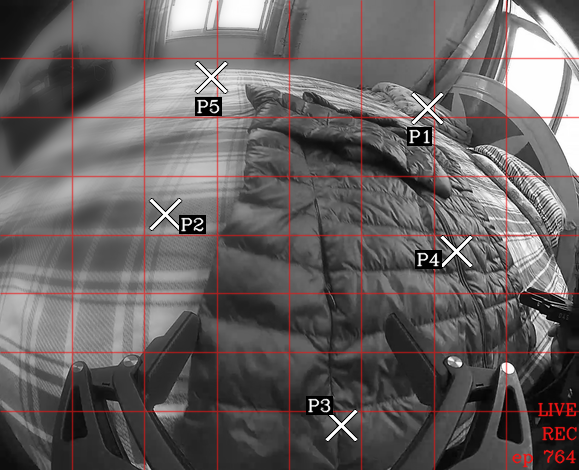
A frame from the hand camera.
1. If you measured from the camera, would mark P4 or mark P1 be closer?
Looking at mark P4 and mark P1, the camera sits closer to mark P4.
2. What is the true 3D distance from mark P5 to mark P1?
The vector from mark P5 to mark P1 has a length of 103.2 centimeters.
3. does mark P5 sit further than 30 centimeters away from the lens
Yes.
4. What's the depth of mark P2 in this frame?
The camera sees mark P2 at a depth of 15.0 centimeters.
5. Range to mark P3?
Mark P3 sits 8.2 centimeters from the camera.
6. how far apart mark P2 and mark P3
The real-world distance between mark P2 and mark P3 is approximately 18.0 centimeters.
